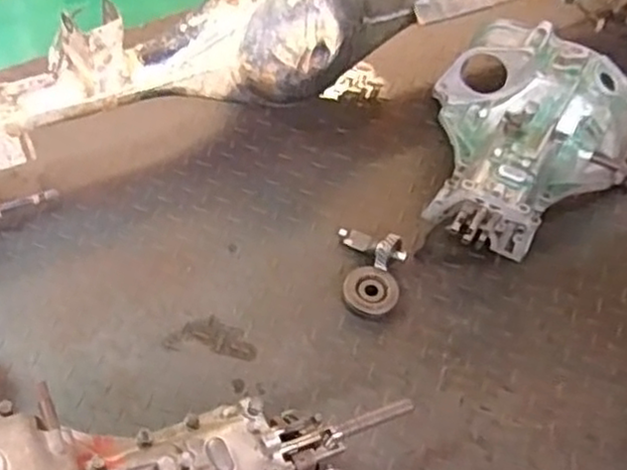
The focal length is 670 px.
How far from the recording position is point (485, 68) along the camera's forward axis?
1240mm

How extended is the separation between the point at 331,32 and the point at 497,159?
0.928 ft

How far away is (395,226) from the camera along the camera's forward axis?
3.350ft

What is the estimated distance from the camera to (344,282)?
37.66 inches

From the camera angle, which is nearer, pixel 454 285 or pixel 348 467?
pixel 348 467

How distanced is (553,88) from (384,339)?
16.58 inches

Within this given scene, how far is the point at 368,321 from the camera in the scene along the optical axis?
927 mm

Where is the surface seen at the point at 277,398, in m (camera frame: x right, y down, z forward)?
(-0.049, 0.211, 0.857)

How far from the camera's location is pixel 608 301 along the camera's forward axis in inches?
39.02

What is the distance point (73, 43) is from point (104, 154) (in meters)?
0.236

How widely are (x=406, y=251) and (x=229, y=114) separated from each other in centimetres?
36.9

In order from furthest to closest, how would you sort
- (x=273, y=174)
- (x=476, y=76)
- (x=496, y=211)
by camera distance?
1. (x=476, y=76)
2. (x=273, y=174)
3. (x=496, y=211)

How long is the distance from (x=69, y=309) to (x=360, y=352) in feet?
1.321

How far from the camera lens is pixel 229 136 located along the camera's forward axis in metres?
1.121

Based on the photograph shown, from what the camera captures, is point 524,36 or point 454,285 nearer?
point 454,285

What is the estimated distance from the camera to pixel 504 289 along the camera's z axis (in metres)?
0.995

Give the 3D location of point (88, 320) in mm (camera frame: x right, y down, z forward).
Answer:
(-311, 119, 882)

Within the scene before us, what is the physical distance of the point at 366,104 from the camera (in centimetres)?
116.9

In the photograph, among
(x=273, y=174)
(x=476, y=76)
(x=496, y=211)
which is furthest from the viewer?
(x=476, y=76)

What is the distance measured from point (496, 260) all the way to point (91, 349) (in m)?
0.583

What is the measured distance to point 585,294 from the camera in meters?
0.994

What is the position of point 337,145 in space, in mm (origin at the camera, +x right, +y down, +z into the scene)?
(31, -140, 1106)

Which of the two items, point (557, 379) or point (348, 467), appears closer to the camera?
point (348, 467)
